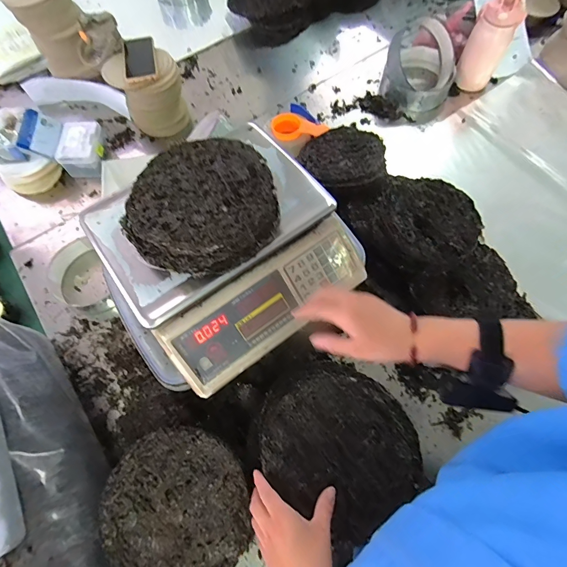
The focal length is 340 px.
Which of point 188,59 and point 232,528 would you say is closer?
point 232,528

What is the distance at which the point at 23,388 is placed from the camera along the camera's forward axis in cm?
56.6

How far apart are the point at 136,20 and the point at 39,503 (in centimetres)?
145.4

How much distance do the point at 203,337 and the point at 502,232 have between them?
29.15 inches

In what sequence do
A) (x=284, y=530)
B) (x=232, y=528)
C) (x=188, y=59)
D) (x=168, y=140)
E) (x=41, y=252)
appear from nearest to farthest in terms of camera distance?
(x=284, y=530), (x=232, y=528), (x=41, y=252), (x=168, y=140), (x=188, y=59)

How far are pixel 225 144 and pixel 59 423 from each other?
0.523m

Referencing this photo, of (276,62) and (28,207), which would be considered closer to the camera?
(28,207)

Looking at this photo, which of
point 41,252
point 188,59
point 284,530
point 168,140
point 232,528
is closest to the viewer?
point 284,530

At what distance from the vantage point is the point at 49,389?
59.2cm

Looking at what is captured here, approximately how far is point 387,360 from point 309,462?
19.9 centimetres

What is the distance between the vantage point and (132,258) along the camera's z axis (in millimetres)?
477

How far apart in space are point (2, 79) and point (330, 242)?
3.852ft

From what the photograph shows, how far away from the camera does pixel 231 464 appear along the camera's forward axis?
48.7 centimetres

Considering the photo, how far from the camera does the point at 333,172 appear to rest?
76.5 cm

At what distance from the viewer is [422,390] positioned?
672 millimetres

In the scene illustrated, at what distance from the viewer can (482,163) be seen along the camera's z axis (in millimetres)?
898

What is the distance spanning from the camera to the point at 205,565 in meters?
0.435

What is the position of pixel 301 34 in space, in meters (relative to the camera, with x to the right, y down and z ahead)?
(0.058, -0.804, 1.107)

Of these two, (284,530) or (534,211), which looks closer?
(284,530)

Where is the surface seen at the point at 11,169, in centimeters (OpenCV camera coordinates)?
(-67.6, -28.3, 85.2)

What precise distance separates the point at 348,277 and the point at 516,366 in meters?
0.268

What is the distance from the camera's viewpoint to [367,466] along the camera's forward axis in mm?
459

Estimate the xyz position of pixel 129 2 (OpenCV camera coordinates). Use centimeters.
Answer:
(-52.9, -96.6, 117.9)
